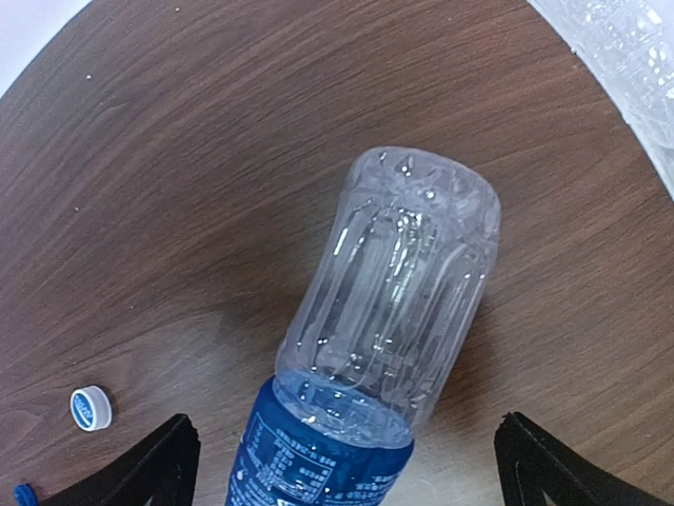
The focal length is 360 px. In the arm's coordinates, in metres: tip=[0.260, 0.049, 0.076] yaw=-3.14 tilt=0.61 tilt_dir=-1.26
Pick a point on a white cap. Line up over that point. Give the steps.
White cap: pixel (91, 408)
Spot straight below the gripper: (357, 427)
Gap right in the image ≈ -0.181 m
Gap up in the image ≈ -0.030 m, after correcting for the viewing angle (in raw pixels, the point is above the landing spot)
Image right, in the arm's axes = (cos(yaw), sin(yaw)) = (cos(-3.14), sin(-3.14)) = (-1.000, -0.002)
Image up, in the arm's axes = (-sin(yaw), cos(yaw)) = (0.002, -1.000)
Move = gap right * image right + gap up * image up = -0.181 * (-1.000, -0.002) + (-0.030) * (0.002, -1.000) = (0.181, 0.030) m
New position = tip + move = (0.260, 0.049) + (0.181, 0.030) = (0.441, 0.079) m
Length of the move = sqrt(0.181^2 + 0.030^2) = 0.183 m
Already lined up (within 0.02 m)? 0.183 >= 0.02, so no
